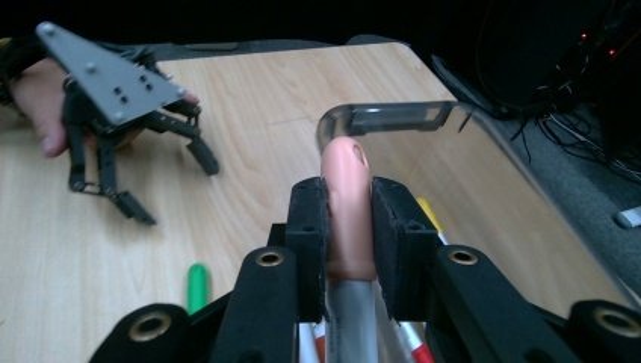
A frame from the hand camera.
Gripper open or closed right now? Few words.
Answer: Closed on an object
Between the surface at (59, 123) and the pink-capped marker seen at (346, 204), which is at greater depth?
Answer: surface at (59, 123)
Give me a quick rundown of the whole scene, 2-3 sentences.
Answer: A black two-jaw gripper is over a light wood table, with a pink-topped, marker-like object between its jaws. A clear plastic bin and some colored pen-like items are on the table, and a hand wearing a black and grey mechanical linkage is at the left. Dark carpet and tangled cables are visible at the right.
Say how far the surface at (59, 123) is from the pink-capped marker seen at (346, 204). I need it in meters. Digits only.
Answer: 0.285
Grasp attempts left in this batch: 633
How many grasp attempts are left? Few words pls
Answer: 633 grasp attempts
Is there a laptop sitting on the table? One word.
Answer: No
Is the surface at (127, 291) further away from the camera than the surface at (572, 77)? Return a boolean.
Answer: false
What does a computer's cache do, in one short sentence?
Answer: It keeps frequently used data close at hand so it can be accessed faster.
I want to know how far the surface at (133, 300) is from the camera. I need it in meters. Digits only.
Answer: 0.270
